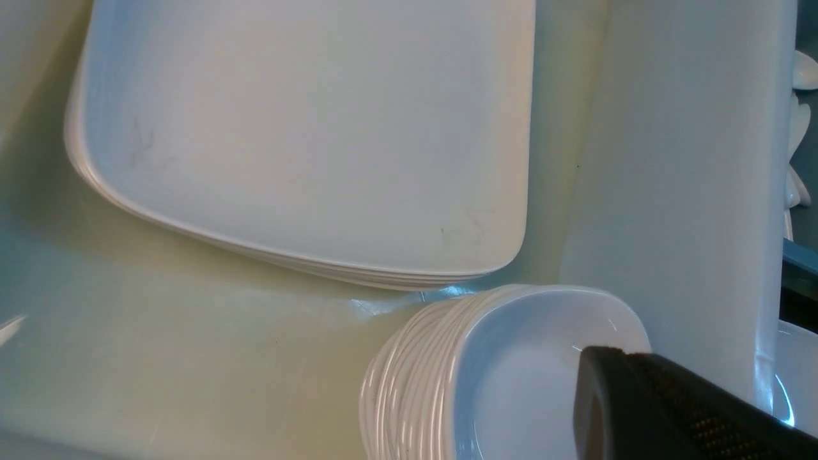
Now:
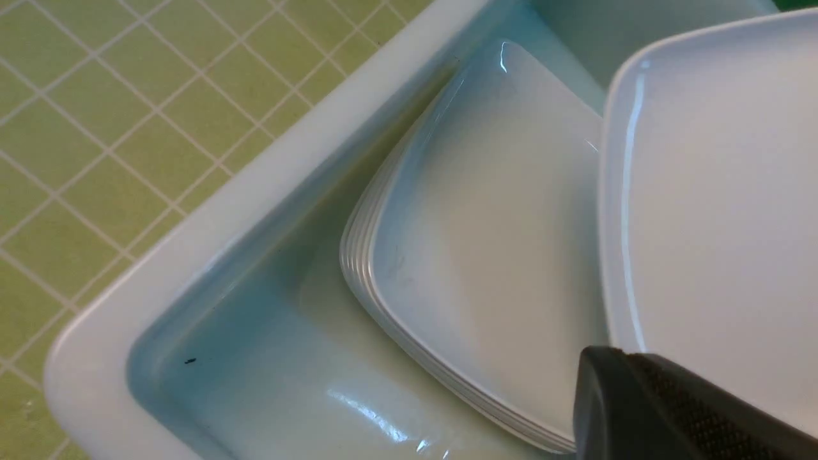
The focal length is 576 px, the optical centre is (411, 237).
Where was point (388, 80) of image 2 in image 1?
out of view
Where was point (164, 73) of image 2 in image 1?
out of view
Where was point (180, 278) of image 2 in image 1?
out of view
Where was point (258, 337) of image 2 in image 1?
[11, 299]
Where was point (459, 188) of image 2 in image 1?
[205, 23]
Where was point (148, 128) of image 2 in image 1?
out of view
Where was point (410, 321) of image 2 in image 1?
[186, 214]
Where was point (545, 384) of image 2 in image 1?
[395, 225]
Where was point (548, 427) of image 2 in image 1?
[408, 272]
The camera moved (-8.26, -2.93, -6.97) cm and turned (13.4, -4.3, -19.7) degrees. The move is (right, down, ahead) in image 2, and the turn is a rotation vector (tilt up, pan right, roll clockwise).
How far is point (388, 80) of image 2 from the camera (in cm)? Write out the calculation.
In image 1: out of view, so can't triangulate
Estimated depth ≈ 27.6 cm
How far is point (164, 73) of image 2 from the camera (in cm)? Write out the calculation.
In image 1: out of view, so can't triangulate
Estimated depth ≈ 38.5 cm
